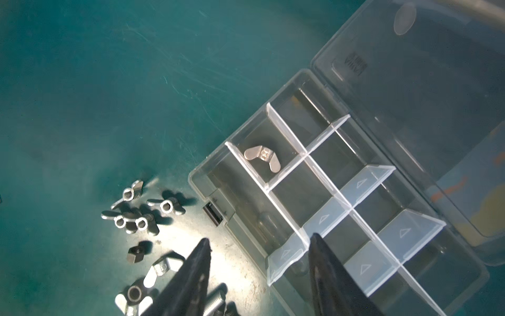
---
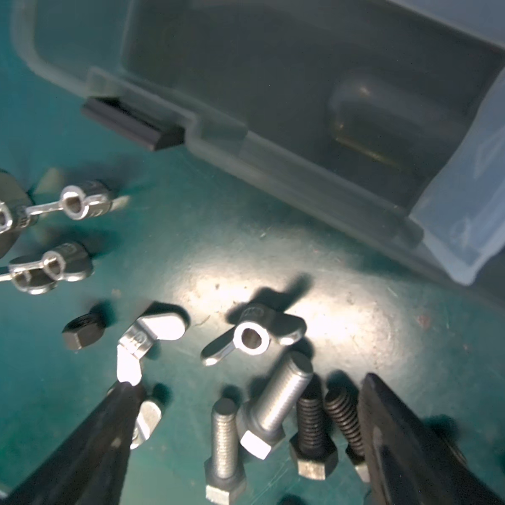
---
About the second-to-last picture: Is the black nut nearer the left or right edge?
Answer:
left
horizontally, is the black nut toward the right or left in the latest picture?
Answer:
left
